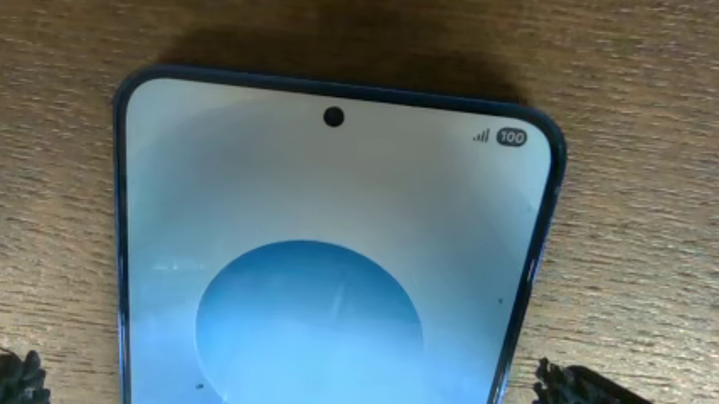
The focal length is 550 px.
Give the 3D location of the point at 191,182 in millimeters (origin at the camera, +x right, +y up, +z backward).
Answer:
(-30, 3, -95)

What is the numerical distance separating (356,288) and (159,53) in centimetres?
5.6

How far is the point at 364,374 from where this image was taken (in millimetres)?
108

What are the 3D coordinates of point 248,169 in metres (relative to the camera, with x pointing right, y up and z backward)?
(-0.019, 0.006, -0.094)

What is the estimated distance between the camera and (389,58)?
9.6 cm

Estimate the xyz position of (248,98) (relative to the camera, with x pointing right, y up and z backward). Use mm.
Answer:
(-19, 17, -90)

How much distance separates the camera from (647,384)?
0.388 feet

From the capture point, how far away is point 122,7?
0.306 ft

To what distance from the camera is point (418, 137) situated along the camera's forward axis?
0.092 m

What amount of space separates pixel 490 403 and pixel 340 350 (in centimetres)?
3.1

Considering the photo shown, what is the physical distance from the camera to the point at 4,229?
0.108 meters

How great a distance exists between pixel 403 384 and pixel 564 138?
0.055 meters

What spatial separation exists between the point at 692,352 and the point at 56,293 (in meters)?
0.133

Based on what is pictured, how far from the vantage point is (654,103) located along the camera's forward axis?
9.9cm

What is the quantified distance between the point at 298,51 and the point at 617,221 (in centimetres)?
6.6

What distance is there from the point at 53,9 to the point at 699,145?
118mm

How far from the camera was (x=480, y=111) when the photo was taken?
9.1 centimetres

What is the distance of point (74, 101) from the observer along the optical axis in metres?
0.099
